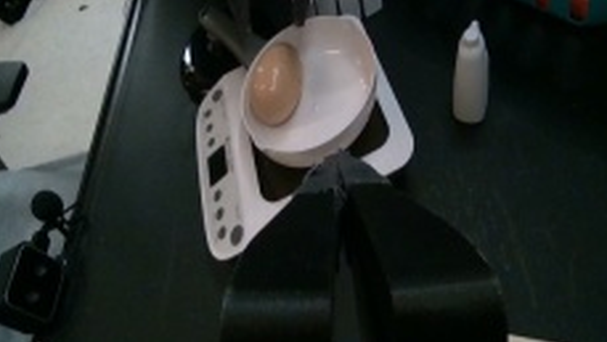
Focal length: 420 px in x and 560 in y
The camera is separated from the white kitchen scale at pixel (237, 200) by 33.1 cm.
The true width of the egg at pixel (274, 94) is 4.1 cm.
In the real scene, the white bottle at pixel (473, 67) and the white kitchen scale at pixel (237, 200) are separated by 19.9 cm, point to point.
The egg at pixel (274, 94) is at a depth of 32.9 cm.
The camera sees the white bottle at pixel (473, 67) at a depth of 31.7 cm.
